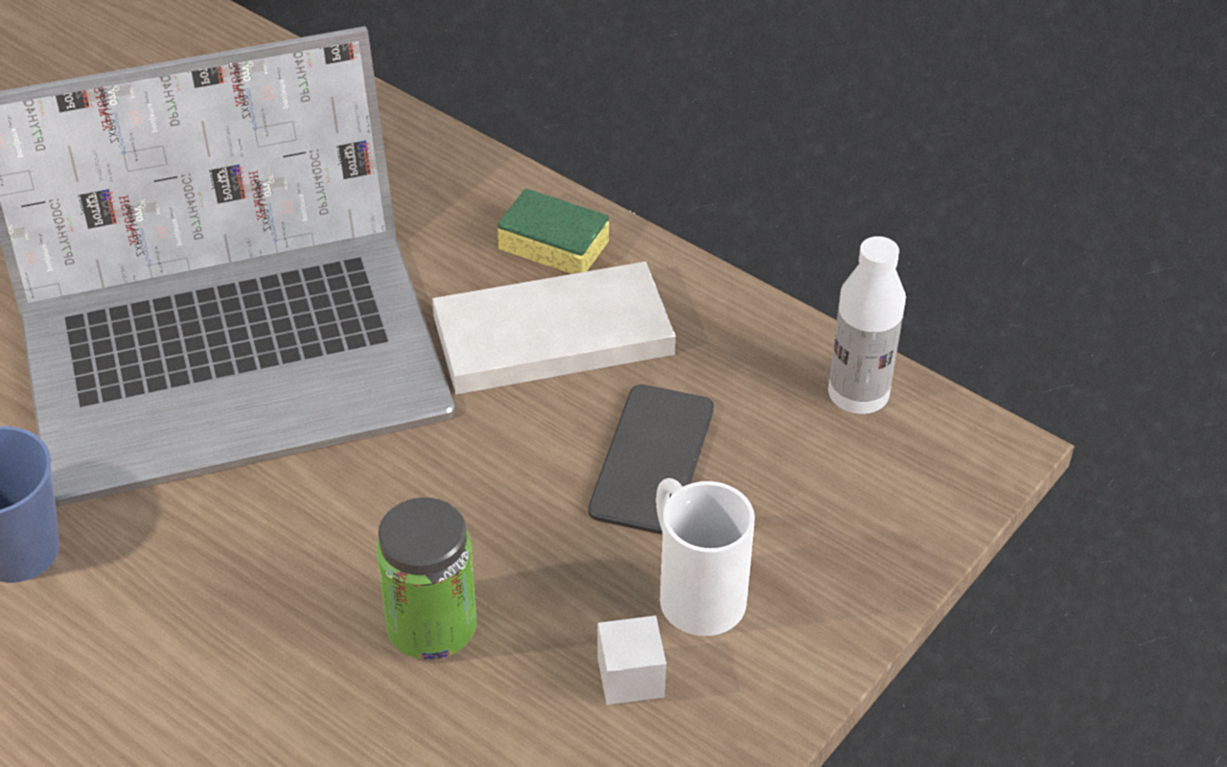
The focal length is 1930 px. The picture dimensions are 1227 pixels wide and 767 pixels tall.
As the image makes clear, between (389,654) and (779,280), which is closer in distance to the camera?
(389,654)

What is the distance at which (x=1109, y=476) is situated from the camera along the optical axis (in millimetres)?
2812

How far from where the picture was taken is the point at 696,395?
1630 mm

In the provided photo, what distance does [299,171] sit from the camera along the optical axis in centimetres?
169.1

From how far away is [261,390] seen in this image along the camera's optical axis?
1.625 meters

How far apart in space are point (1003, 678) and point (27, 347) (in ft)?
4.704

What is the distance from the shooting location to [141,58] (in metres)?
1.954

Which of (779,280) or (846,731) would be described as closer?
(846,731)

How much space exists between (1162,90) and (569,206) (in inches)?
78.48

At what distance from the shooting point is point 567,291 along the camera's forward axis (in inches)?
66.61

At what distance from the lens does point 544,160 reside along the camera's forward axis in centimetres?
328.9

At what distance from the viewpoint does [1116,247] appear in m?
3.150

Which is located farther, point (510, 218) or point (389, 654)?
point (510, 218)

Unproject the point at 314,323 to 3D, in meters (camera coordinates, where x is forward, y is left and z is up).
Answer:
(1.680, 0.260, 0.052)

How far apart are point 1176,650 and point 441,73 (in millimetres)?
1642

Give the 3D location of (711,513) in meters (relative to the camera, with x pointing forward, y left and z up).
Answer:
(1.462, -0.074, -0.098)

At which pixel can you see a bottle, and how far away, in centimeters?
[868,330], 155.6 centimeters

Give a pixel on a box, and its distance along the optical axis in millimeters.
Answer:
(552, 327), 1662 millimeters

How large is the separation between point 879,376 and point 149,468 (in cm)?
60.3
